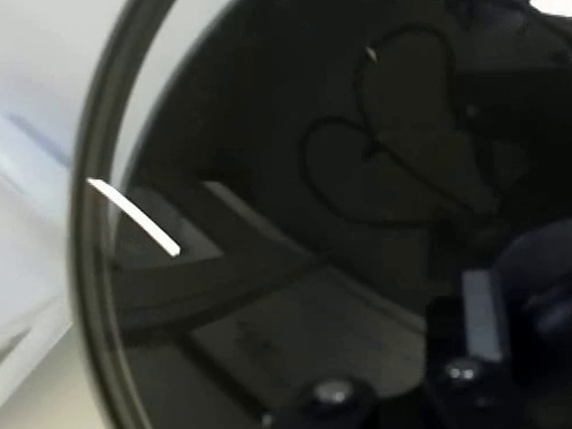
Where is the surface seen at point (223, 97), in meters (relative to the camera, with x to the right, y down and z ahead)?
(-0.015, -0.029, 0.216)

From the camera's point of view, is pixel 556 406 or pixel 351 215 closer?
pixel 556 406

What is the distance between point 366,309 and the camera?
0.22 metres

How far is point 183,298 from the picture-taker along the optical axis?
22.6 cm

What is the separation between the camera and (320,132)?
8.37 inches

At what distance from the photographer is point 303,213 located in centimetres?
21.7

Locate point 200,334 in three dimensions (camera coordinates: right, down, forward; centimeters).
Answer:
(-2.1, 3.1, 22.6)

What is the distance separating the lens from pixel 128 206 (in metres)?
0.23

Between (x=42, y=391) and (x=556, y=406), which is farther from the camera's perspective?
(x=42, y=391)

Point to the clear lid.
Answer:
(365, 117)

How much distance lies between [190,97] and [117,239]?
1.61 inches

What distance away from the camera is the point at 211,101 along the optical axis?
0.711ft

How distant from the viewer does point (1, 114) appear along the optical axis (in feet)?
1.12

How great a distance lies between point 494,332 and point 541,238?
0.117ft

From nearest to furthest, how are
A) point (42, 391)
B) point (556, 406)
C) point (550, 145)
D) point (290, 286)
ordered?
point (556, 406)
point (550, 145)
point (290, 286)
point (42, 391)

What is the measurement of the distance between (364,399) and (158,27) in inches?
5.10

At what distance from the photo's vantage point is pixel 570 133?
19.8 centimetres

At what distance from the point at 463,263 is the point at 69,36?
0.611 ft
